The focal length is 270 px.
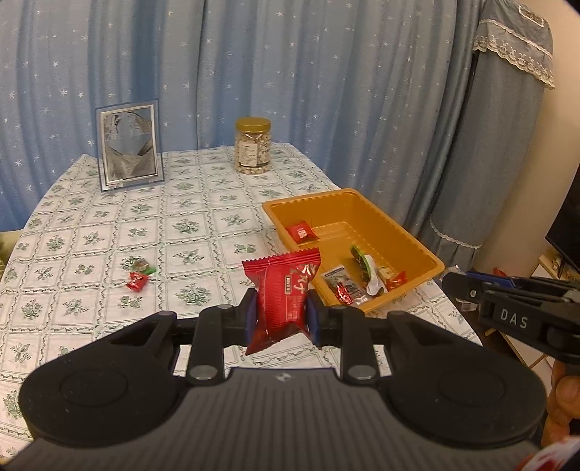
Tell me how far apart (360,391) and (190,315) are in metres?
0.346

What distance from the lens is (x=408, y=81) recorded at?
1063 millimetres

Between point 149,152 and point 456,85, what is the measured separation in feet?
4.448

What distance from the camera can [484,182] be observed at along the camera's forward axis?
1018 mm

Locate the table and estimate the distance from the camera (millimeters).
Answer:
(91,232), 463 millimeters

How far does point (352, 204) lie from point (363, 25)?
2.561 feet

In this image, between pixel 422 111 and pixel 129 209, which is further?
pixel 422 111

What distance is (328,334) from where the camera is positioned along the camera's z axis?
0.097 m

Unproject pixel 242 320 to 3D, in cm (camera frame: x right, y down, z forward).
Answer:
(-1.6, 3.6, 10.1)

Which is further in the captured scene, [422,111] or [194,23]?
[422,111]

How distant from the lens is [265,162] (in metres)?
0.722

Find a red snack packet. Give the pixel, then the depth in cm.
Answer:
(282, 295), 14.1 cm

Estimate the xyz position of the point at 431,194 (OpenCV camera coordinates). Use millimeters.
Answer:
(818, -191, 1329)

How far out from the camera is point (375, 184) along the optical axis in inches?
55.16

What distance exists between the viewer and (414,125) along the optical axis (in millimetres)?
1178

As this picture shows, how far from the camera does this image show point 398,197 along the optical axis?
4.599ft

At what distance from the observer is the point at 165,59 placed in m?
0.650

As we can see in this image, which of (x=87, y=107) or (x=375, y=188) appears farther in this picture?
(x=375, y=188)

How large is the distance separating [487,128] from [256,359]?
1274 millimetres
